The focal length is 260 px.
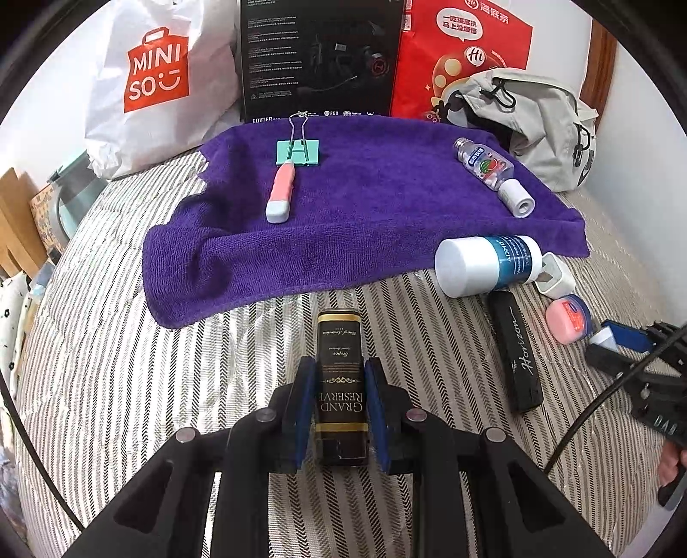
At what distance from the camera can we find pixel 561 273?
139 mm

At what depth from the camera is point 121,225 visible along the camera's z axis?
0.191 metres

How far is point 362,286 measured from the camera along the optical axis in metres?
0.158

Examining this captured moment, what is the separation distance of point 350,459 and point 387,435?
3.8 centimetres

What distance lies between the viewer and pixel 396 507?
0.088 metres

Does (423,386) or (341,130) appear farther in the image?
(341,130)

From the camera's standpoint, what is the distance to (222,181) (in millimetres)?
158

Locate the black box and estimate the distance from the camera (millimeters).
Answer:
(341, 386), 113 millimeters

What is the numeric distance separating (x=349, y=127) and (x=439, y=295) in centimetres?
22.4

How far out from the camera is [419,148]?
10.83 inches

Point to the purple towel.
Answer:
(365, 215)

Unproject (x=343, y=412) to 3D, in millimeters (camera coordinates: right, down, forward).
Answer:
(1, 50, 107)

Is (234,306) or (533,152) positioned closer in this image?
(234,306)

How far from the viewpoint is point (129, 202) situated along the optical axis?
0.702 feet

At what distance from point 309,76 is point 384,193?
224 millimetres

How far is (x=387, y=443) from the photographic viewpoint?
0.069 m

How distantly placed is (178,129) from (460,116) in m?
0.393

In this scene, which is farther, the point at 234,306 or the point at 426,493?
the point at 234,306

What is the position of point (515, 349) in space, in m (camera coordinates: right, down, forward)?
(0.101, 0.030, 0.125)
